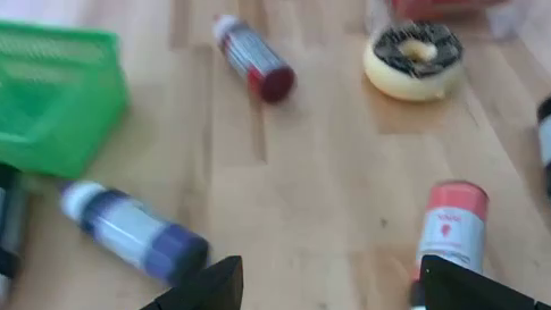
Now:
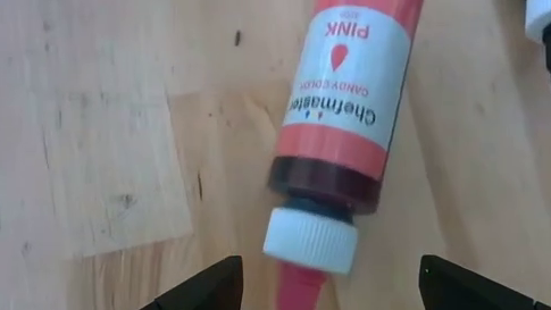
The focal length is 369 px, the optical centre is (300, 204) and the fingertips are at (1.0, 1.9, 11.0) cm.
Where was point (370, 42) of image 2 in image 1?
[461, 223]
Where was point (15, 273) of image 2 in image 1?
out of view
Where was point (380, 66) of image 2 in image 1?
[468, 234]
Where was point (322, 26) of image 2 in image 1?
[434, 216]
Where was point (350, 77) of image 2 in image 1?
[453, 240]
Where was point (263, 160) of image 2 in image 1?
[401, 288]
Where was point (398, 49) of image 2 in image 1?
[476, 226]
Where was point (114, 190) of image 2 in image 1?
[316, 300]
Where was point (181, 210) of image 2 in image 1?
out of view
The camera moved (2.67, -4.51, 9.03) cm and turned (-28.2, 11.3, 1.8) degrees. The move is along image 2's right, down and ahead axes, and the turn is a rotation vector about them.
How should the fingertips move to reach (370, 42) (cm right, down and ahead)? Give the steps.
Same point in image 1: (461, 223)
Lens distortion: small, but the point shifts too little to triangulate reliably
Depth by eye ≈ 9.7 cm
Right of the camera = (x − centre x) × depth / focal length = (370 − 300) × 9.7 / 369 = 1.8 cm
Down from the camera = (y − centre y) × depth / focal length = (42 − 204) × 9.7 / 369 = -4.3 cm
Offset = (right, down, depth) − fingertips = (1.8, -4.3, 9.7) − (1.0, 1.9, 11.0) = (0.8, -6.2, -1.3) cm
Would closing now pinch that exact spot? no
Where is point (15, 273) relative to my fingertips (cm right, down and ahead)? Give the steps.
Same point in image 1: out of view, so can't triangulate
Depth by eye ≈ 11.0 cm
Right of the camera = (x − centre x) × depth / focal length = (15 − 300) × 11.0 / 369 = -8.5 cm
Down from the camera = (y − centre y) × depth / focal length = (273 − 204) × 11.0 / 369 = 2.1 cm
Offset = (right, down, depth) − fingertips = (-8.5, 2.1, 11.0) − (1.0, 1.9, 11.0) = (-9.5, 0.2, 0.0) cm
Would closing now pinch that exact spot? no
